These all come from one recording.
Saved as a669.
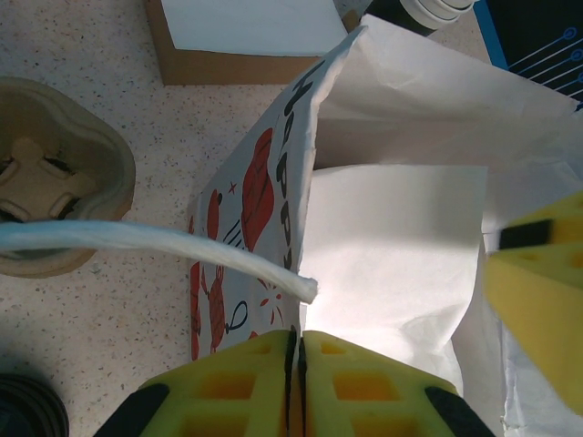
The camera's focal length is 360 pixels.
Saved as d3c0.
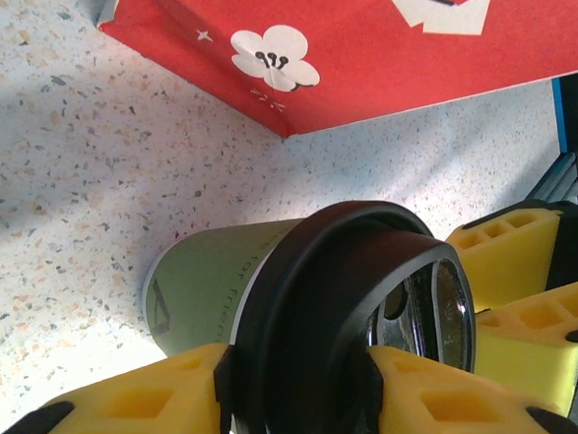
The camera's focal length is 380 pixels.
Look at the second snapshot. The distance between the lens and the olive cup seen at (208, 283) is 4.8 inches.
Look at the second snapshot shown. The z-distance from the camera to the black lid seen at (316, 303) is 3.3 inches.
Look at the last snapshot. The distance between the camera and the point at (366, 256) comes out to 3.6 inches.
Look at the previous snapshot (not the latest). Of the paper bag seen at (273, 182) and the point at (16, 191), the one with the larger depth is the point at (16, 191).
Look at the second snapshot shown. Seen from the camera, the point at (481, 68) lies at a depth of 4.9 inches.
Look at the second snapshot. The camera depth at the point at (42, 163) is 5.9 inches.
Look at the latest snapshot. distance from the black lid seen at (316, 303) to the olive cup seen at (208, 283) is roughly 1.9 inches
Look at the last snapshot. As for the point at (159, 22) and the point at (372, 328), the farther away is the point at (159, 22).
